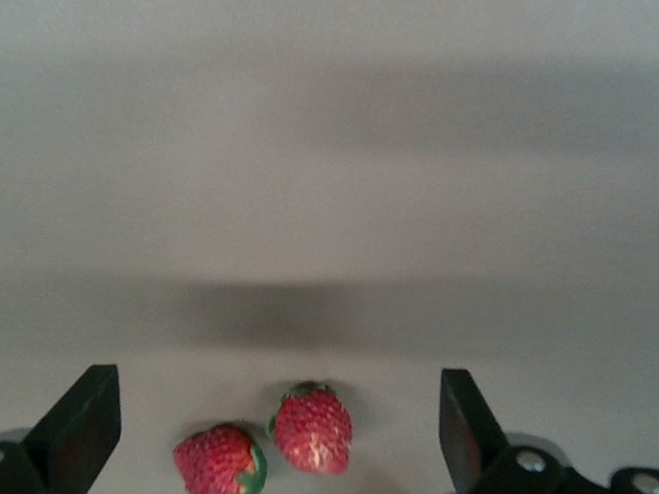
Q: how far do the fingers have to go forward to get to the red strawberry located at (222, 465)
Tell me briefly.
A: Looks like 4.3 cm.
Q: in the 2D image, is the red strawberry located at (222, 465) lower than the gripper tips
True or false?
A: True.
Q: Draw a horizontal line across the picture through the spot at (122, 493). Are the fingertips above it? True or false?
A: True.
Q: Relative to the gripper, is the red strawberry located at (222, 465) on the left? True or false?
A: True
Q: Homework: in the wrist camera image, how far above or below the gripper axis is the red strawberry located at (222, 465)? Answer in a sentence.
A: Moving 5.7 cm down aligns it.
